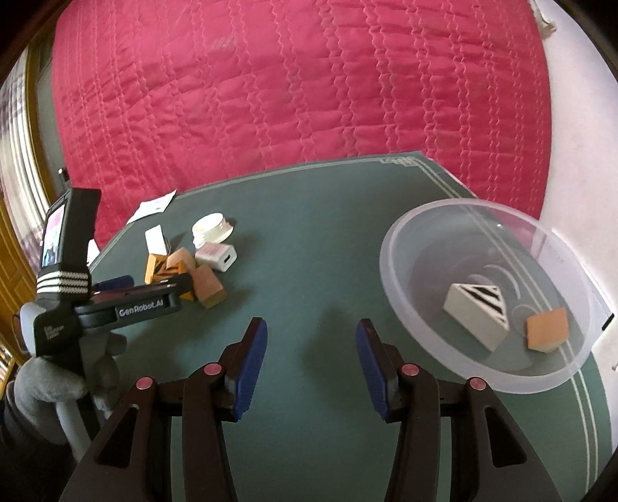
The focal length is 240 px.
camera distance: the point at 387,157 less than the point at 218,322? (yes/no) no
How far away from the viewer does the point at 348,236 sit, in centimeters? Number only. 27
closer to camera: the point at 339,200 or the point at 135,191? point at 339,200
